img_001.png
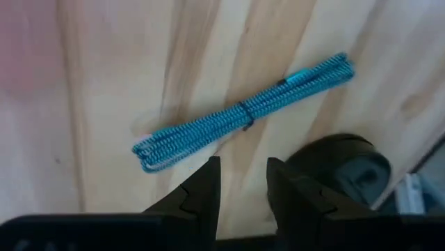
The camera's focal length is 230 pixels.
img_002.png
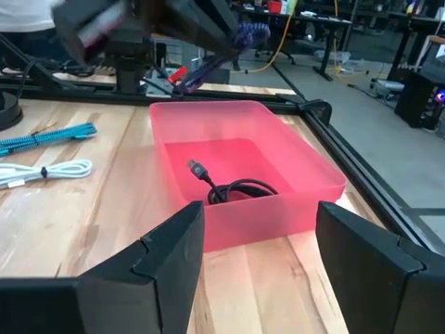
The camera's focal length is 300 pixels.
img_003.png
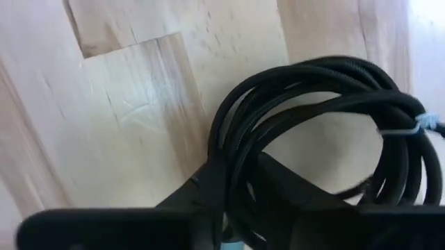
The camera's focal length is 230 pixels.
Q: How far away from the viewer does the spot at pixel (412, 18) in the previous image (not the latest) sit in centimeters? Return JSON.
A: {"answer_cm": 343}
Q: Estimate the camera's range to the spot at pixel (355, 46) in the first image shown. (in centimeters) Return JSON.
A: {"answer_cm": 17}
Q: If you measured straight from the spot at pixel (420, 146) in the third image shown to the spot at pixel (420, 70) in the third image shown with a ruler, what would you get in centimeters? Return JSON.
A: {"answer_cm": 4}
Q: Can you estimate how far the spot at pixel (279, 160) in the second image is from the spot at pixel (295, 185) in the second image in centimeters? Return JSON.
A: {"answer_cm": 5}
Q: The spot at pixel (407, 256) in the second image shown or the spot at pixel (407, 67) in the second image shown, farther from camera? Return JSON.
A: {"answer": "spot at pixel (407, 67) in the second image shown"}
